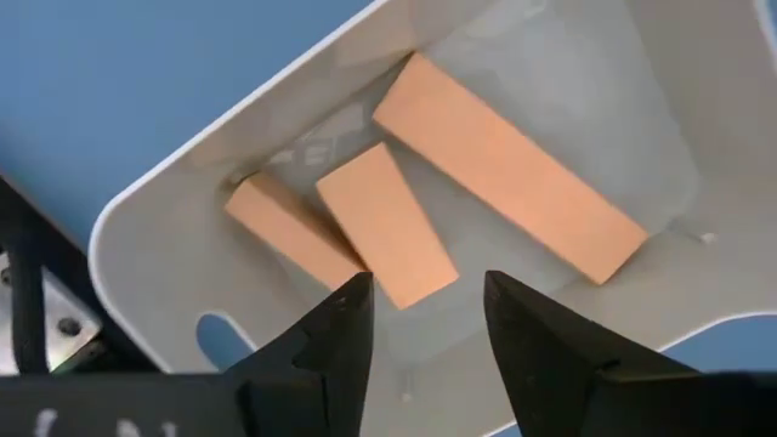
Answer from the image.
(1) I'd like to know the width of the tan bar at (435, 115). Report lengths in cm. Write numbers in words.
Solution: three centimetres
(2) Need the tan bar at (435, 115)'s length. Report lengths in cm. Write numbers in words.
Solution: twelve centimetres
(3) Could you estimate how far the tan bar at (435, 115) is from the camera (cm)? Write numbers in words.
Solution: fifteen centimetres
